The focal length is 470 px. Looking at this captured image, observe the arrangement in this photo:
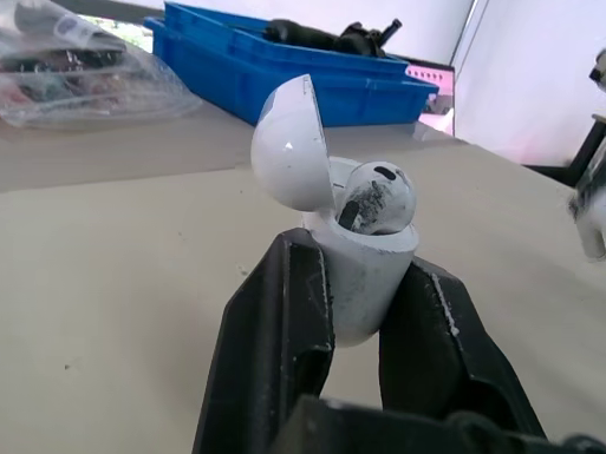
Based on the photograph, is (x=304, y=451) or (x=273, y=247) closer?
(x=304, y=451)

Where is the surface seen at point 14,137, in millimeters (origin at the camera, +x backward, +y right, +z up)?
(-336, -207, 64)

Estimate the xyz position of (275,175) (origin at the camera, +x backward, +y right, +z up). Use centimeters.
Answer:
(-7.4, -0.4, 0.8)

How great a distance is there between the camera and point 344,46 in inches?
23.52

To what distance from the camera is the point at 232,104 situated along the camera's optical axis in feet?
1.667

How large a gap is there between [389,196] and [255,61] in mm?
418

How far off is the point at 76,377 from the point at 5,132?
252 millimetres

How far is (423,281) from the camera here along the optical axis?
0.078 meters

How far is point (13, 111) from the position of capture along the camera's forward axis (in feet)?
1.060

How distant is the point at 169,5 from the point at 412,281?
0.544m

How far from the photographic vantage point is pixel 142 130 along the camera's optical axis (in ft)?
1.340

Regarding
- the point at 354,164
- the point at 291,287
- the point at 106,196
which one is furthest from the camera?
the point at 106,196

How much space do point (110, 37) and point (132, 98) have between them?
0.233ft

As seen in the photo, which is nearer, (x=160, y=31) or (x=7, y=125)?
(x=7, y=125)

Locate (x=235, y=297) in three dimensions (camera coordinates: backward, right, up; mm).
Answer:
(-78, -11, -12)

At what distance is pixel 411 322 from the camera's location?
7.7cm

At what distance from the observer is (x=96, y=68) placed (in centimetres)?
39.1

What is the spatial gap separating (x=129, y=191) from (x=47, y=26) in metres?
0.220

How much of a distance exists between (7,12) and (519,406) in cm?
50.7

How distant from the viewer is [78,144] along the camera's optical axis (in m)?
0.352

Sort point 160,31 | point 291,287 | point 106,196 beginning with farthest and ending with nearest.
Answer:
point 160,31 > point 106,196 > point 291,287

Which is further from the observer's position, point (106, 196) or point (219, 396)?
point (106, 196)

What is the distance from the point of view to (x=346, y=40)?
1.961ft
